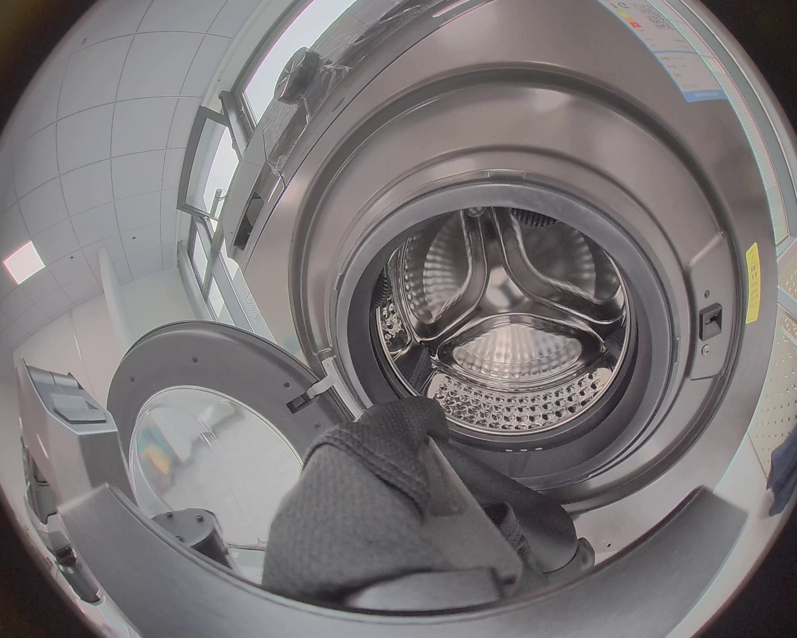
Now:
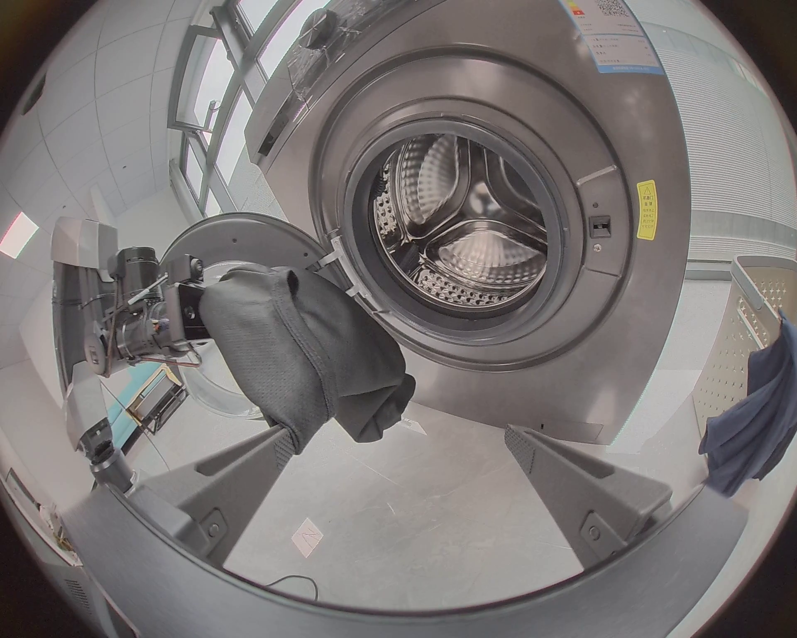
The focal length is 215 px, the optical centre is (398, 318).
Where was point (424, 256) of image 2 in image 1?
[436, 359]
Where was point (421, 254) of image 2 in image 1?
[433, 357]
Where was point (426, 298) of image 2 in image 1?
[452, 426]
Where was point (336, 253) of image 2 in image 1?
[330, 378]
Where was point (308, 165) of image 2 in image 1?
[289, 263]
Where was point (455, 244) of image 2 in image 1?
[473, 342]
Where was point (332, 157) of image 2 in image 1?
[319, 251]
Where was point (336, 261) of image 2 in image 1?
[331, 389]
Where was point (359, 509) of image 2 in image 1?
out of view
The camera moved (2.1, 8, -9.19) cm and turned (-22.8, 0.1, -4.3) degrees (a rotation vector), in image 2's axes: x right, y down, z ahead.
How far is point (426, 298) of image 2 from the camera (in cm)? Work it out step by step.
Same point in image 1: (452, 426)
Lens distortion: too large to triangulate
Estimated depth ~ 42.6 cm
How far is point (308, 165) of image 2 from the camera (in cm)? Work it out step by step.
Same point in image 1: (289, 263)
Lens distortion: too large to triangulate
Estimated depth ~ 27.8 cm
